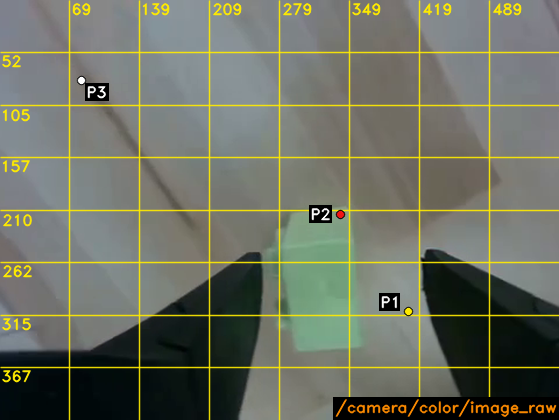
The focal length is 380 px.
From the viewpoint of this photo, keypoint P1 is 13.8 centimeters away.
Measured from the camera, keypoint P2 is 12.4 centimeters away.
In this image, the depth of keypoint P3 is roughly 13.3 centimeters.
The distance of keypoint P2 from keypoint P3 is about 9.8 centimeters.
